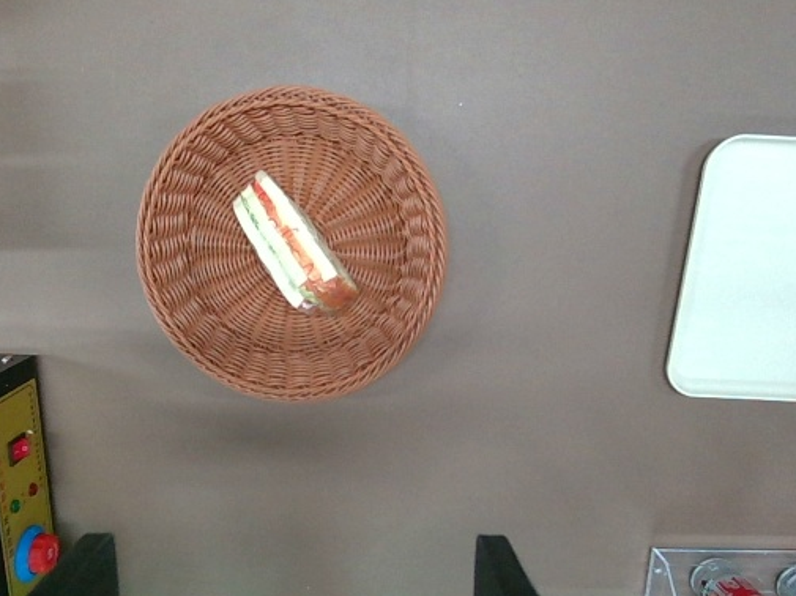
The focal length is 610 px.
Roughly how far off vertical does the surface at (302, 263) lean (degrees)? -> 50
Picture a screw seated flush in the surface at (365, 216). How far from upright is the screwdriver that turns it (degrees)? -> 2
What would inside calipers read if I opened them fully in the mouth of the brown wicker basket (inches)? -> 10.7
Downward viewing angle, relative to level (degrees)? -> 80
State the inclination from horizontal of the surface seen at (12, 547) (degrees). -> 90
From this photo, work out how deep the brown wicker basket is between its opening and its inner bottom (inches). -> 1.7
